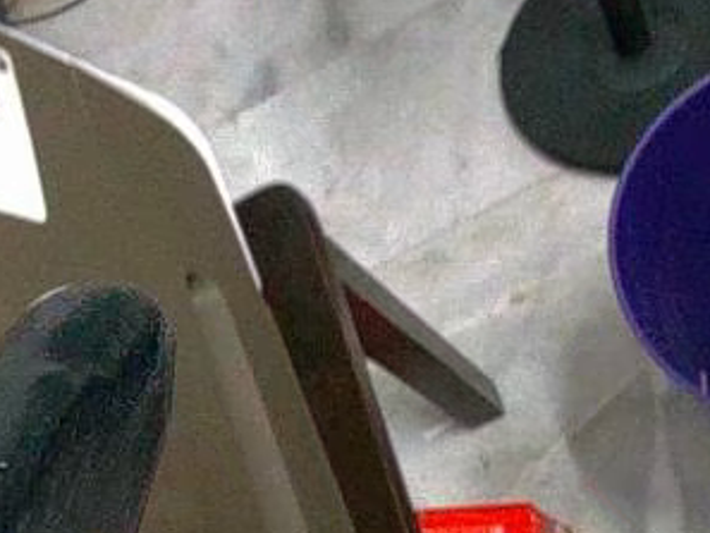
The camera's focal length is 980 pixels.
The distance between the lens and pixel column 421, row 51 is 111 cm.
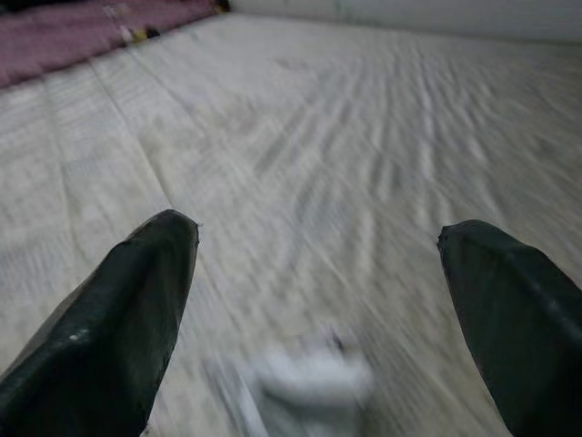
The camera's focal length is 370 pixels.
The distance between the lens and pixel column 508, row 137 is 57 cm.
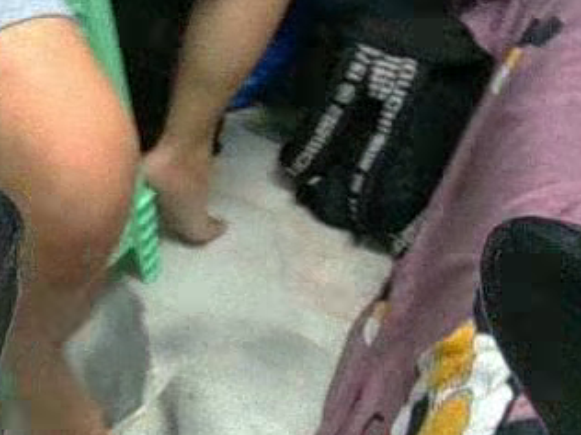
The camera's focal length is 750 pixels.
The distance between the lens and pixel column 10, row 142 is 51 cm.
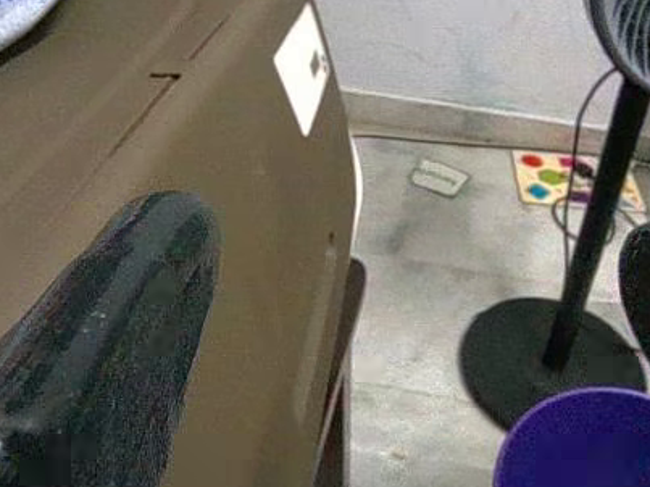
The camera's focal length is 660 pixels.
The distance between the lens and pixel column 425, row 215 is 131 cm.
